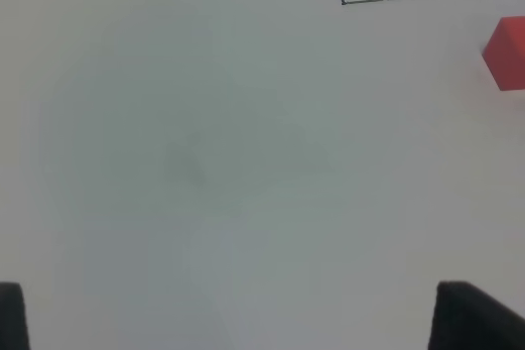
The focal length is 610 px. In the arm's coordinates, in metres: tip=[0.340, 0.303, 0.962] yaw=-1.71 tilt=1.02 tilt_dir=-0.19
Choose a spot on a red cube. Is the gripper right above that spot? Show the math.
Red cube: pixel (512, 53)
Where the gripper would land: below the image
Gap right in the image: about 0.232 m
Gap up in the image: about 0.273 m
Image right, in the arm's axes = (cos(yaw), sin(yaw)) = (cos(-1.71), sin(-1.71)) = (-0.139, -0.990)
Image up, in the arm's axes = (-sin(yaw), cos(yaw)) = (0.990, -0.139)
Move = gap right * image right + gap up * image up = 0.232 * (-0.139, -0.990) + 0.273 * (0.990, -0.139) = (0.238, -0.268) m
New position = tip + move = (0.340, 0.303) + (0.238, -0.268) = (0.578, 0.035) m
Length of the move = sqrt(0.238^2 + (-0.268)^2) = 0.358 m
Lined up (within 0.02 m)? 0.358 >= 0.02, so no
